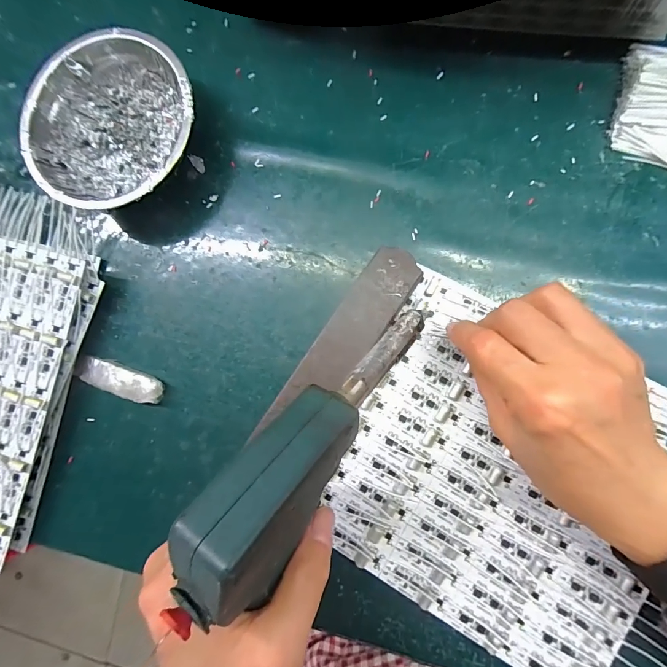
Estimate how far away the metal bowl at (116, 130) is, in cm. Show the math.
Edges: (106, 28), (106, 210)
Physical span: about 13.4 cm
Span in pixels = 210 - 28 = 182 px
Focal length: about 370 px
Depth = focal length * physical span / span in pixels = 370 * 13.4 / 182 = 27.2 cm
